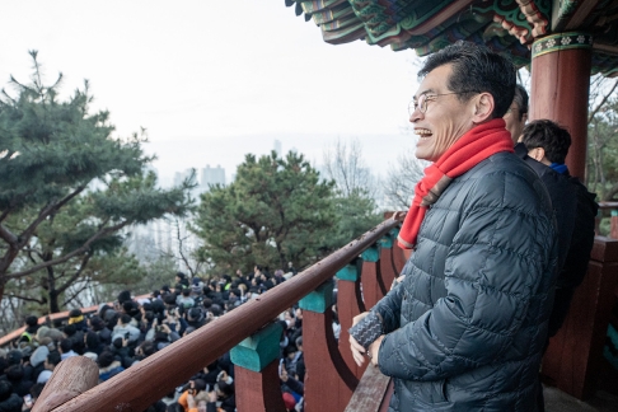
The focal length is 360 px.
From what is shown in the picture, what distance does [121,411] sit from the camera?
0.52 metres

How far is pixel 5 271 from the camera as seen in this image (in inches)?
350

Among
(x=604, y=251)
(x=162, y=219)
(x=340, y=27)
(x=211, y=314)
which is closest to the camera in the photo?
(x=604, y=251)

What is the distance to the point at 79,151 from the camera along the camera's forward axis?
7974 mm

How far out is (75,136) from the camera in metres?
8.33

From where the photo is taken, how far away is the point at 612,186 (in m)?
11.8

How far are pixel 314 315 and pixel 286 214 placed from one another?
12.3 meters

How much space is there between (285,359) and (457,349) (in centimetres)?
498

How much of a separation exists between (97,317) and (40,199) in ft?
12.4

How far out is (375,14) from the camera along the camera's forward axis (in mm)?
2581

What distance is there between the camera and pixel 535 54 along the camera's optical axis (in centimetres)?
297

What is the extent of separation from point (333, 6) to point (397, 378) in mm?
2512

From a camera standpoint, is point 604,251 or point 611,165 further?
point 611,165

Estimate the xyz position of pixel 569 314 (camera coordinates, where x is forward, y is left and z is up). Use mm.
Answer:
(2363, -1604, -675)

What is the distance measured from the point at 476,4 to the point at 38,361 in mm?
6989

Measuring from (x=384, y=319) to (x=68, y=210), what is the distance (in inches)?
548

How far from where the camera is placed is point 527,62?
4.02 metres

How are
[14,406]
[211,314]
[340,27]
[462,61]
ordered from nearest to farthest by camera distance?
[462,61], [340,27], [14,406], [211,314]

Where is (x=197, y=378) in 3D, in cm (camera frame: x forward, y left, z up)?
(436, 139, -214)

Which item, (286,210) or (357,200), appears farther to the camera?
(357,200)

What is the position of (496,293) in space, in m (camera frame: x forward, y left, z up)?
(0.80, -0.40, -0.19)

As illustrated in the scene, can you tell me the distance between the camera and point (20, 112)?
7.99 metres
